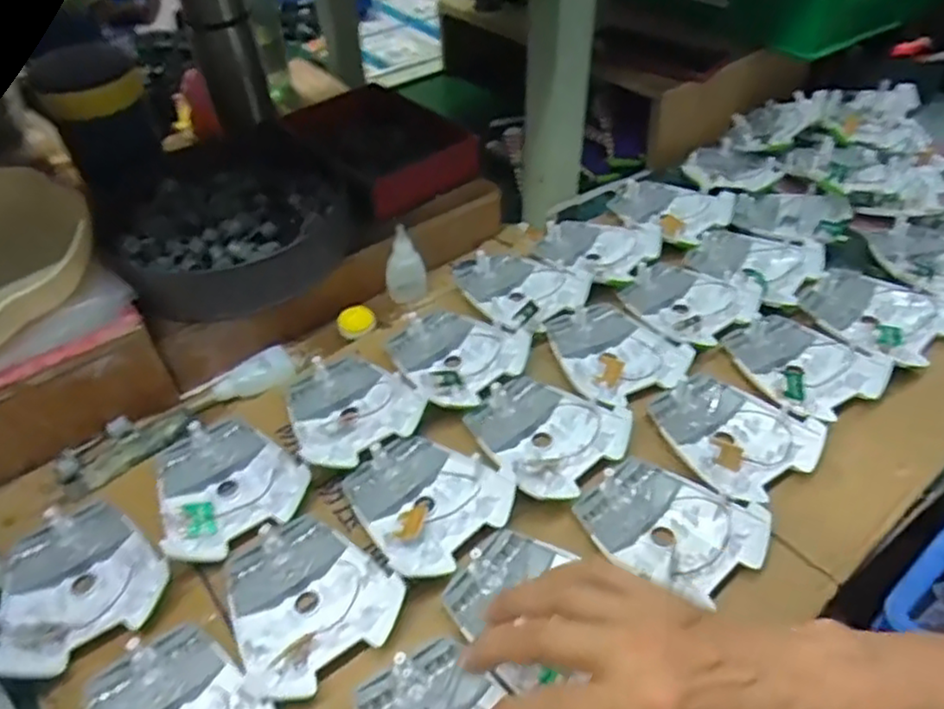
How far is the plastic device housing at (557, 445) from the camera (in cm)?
51.3
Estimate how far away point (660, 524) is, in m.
0.452
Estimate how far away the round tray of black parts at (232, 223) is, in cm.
61.5
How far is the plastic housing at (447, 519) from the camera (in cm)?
48.0
